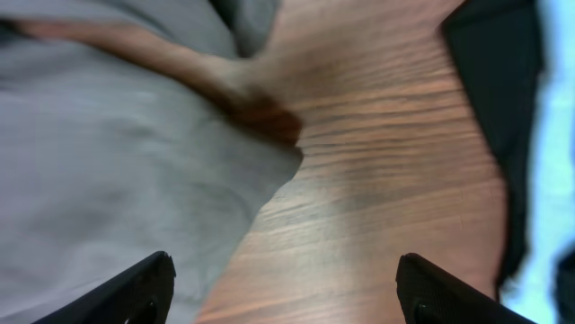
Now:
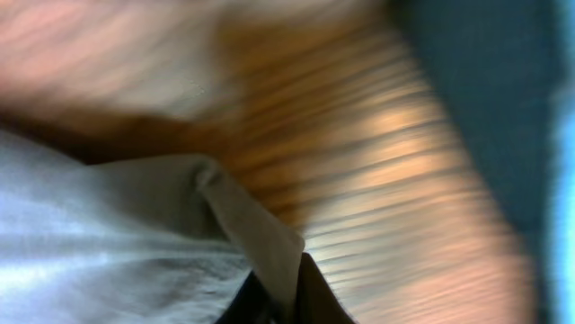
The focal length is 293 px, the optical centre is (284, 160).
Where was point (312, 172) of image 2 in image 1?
[404, 106]
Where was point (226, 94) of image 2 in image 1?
[371, 55]
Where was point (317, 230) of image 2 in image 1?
[398, 143]
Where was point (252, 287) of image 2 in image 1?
on the gripper
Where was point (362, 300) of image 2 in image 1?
[413, 196]
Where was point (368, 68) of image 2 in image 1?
[448, 51]
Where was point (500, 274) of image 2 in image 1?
[502, 194]
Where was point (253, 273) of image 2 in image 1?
on the gripper
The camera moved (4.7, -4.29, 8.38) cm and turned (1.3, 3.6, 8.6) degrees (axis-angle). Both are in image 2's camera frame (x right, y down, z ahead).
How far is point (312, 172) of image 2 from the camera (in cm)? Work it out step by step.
Match in image 1: (404, 106)
Lens distortion: small
Corrected for the turn = (404, 106) rotated by (-1.3, -3.6, -8.6) degrees = (374, 98)
Disparity in y = 98 − 172 = -74 px
Pixels from centre = 98 − 160 = -62 px
Depth = (focal length × move down − pixels from centre × move ahead) / disparity = (293 × (-4.29) − (-62) × 8.38) / (-74) = (-1256.97 − (-519.56)) / (-74) = -737.41 / (-74) = 10.0 cm
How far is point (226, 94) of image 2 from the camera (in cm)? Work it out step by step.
Match in image 1: (371, 55)
Lens distortion: small
Corrected for the turn = (371, 55) rotated by (-1.3, -3.6, -8.6) degrees = (335, 54)
Disparity in x = 335 − 226 = 109 px
Pixels from centre = 335 − 284 = 51 px
Depth = (focal length × move right − pixels from centre × move ahead) / disparity = (293 × 4.7 − 51 × 8.38) / 109 = (1377.1 − 427.38) / 109 = 949.72 / 109 = 8.7 cm
